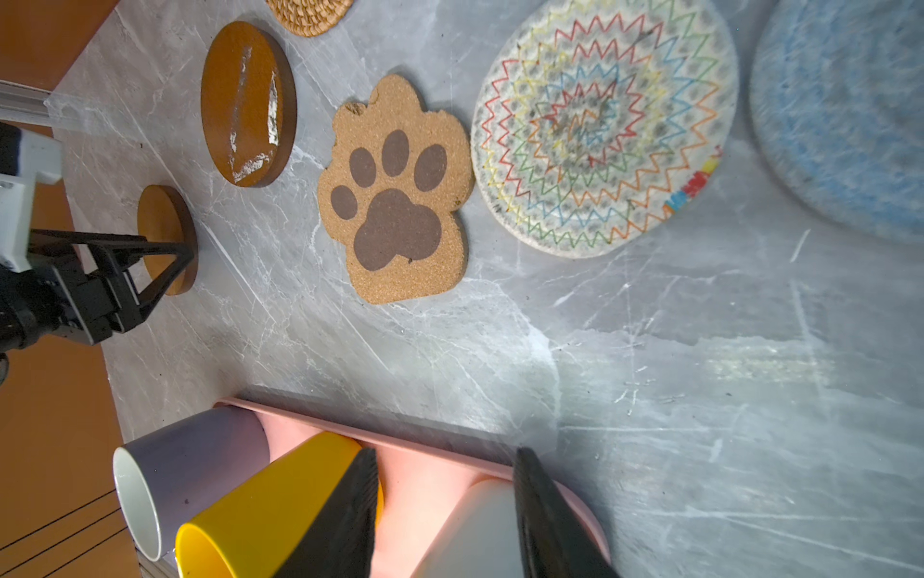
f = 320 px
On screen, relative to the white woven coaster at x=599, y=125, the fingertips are lower.
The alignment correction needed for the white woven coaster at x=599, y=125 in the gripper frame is 7 centimeters right and 8 centimeters up.
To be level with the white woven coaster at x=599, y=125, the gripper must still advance 9 centimeters.
